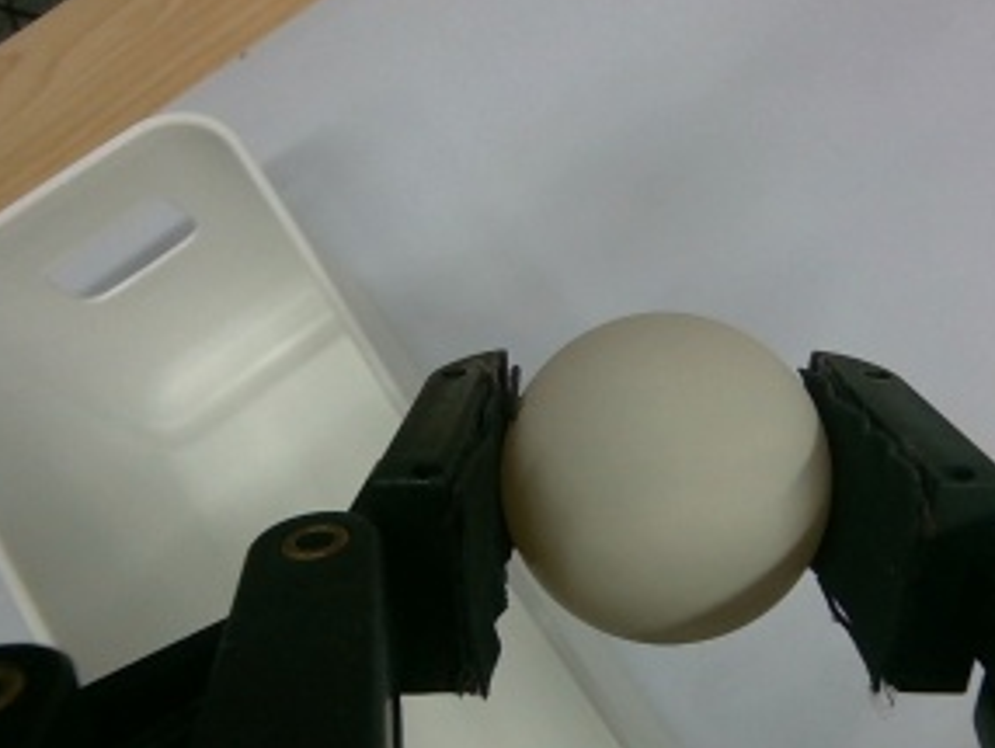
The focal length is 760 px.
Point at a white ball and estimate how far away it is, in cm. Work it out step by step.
Pixel: (666, 481)
Edges: (502, 478), (829, 478)
Span in the image = 829 - 502 = 327 px
Physical span ≈ 4.0 cm
Depth = focal length × physical span / span in the image = 760 × 4.0 / 327 = 9.3 cm
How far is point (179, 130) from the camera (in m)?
0.19
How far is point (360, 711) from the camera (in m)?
0.05
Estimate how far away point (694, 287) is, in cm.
26.7
